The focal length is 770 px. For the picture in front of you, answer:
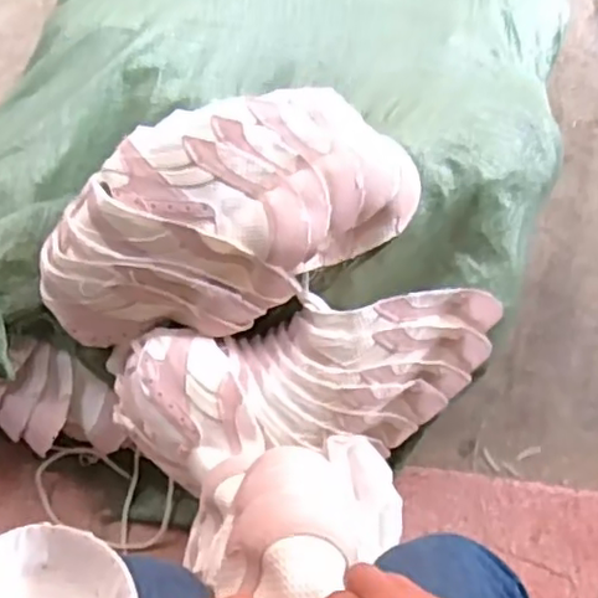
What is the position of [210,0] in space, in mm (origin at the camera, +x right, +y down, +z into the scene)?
(-108, -365, 950)

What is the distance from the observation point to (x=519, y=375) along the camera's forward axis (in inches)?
40.06

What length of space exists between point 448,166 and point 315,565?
0.513 metres

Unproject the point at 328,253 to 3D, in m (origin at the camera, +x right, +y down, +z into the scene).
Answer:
(0.031, -0.047, 0.802)

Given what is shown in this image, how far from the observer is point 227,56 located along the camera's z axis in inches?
36.38

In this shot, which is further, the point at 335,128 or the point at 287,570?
the point at 335,128

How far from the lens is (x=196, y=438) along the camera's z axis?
2.426 ft

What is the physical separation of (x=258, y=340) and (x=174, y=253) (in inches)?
5.56

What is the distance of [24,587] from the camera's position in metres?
0.422

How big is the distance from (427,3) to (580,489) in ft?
2.049

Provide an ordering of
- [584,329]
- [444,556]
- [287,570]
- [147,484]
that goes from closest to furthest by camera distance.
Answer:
[287,570]
[444,556]
[147,484]
[584,329]

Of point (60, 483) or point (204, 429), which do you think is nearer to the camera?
point (204, 429)

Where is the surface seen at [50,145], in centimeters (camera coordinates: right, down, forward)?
(-28.0, -17.2, 87.5)

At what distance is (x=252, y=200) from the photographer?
72.2 centimetres

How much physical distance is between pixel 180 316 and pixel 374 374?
201 millimetres

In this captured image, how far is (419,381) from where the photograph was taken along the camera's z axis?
783 mm

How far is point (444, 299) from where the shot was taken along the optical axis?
762 mm

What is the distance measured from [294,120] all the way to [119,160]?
0.173 meters

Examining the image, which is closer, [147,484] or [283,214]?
[283,214]

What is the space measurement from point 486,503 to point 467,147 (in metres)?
0.423

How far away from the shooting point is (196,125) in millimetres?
727

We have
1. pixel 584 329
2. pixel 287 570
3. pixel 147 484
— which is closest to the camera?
pixel 287 570

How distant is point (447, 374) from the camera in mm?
785
